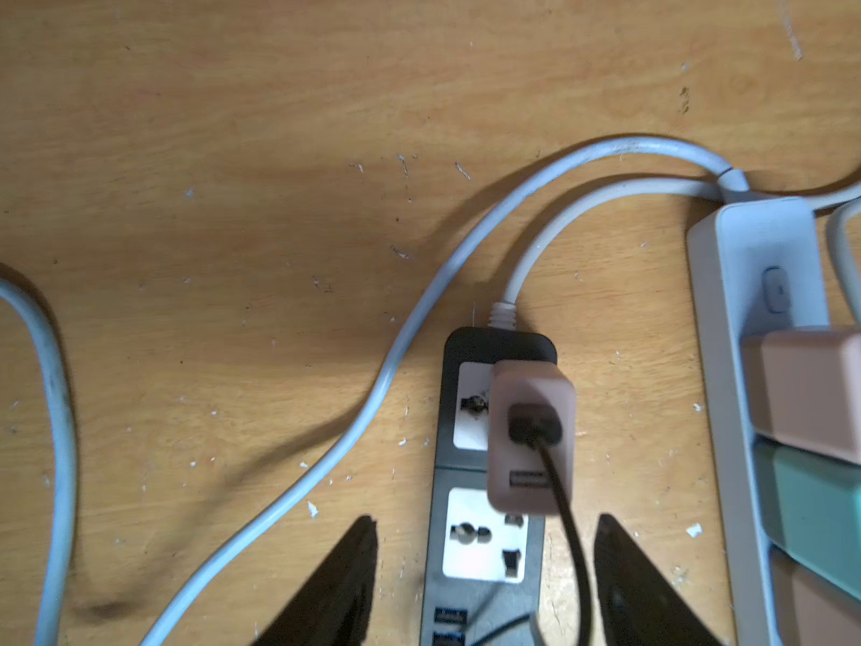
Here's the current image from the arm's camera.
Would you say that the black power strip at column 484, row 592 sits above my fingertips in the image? No.
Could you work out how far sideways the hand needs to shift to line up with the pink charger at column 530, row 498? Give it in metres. Best guess: 0.015 metres right.
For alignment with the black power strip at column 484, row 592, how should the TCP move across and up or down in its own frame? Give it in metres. It's 0.003 metres right and 0.071 metres down in the gripper's frame.
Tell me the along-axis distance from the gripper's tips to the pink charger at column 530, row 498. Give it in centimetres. 1.2 centimetres forward.
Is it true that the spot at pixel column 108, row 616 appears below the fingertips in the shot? Yes.
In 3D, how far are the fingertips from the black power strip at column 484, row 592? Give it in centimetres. Approximately 7.5 centimetres.
